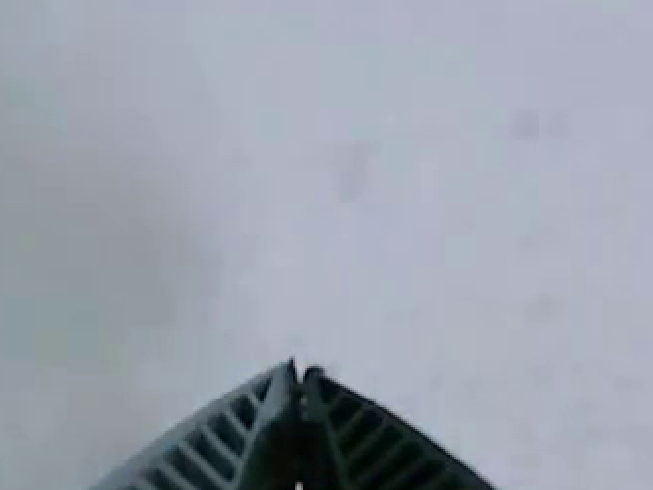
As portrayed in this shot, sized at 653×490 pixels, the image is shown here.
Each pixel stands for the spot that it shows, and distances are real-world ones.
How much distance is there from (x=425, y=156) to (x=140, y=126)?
54mm

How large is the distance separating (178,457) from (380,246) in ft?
0.228

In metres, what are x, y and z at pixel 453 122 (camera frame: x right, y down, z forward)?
(0.023, -0.023, 0.163)

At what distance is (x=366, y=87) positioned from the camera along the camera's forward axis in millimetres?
164

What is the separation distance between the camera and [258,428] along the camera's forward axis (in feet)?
0.360

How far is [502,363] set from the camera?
162mm

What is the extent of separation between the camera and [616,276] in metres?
0.161

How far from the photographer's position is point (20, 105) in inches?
6.64

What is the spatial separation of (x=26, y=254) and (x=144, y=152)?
0.096ft

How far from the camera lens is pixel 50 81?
16.8 cm

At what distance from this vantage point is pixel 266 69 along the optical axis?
0.166m

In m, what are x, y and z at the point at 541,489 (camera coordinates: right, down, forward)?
(0.039, 0.044, 0.162)

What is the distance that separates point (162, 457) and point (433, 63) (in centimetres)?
9.2

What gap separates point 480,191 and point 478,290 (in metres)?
0.018

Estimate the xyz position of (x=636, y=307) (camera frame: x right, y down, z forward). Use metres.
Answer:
(0.056, 0.011, 0.161)

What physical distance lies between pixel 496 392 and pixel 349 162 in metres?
0.050

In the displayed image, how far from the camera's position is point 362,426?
0.113 meters

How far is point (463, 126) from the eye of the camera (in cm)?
16.3
